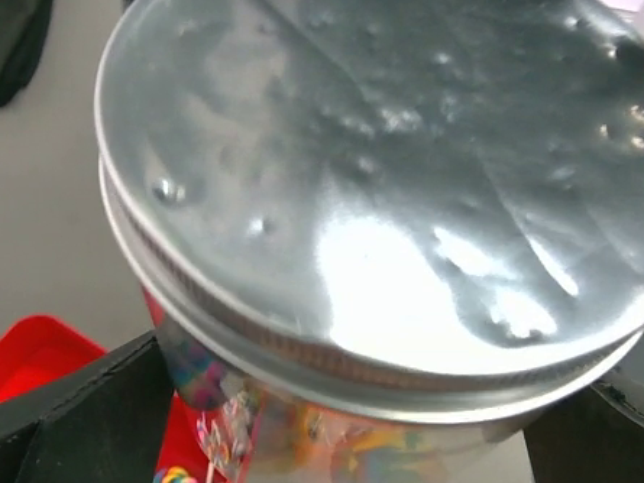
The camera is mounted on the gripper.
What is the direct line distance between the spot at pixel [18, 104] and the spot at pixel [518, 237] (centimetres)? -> I'd say 59.0 cm.
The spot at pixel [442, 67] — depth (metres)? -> That's 0.075 m.
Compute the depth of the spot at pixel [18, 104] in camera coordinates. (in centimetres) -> Roughly 54.6 cm from the viewpoint.
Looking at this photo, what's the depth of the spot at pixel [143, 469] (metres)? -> Its depth is about 0.124 m.
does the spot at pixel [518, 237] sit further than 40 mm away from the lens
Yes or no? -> Yes.
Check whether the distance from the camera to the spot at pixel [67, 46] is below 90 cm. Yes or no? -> Yes.
